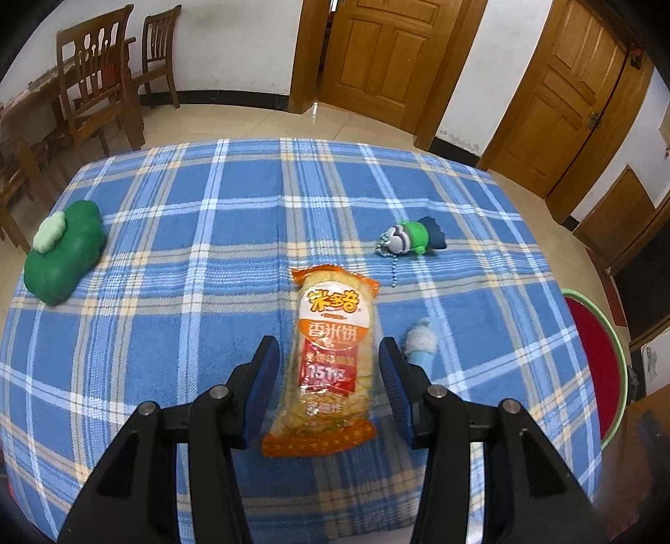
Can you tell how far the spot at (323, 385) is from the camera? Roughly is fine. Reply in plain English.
104 mm or so.
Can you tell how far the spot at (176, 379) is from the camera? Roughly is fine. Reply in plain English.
110 mm or so.
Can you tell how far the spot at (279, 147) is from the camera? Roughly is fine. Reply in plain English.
233 mm or so.
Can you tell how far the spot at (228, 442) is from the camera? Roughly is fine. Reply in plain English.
61 mm or so.
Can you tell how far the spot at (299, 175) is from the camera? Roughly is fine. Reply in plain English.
213 mm or so.
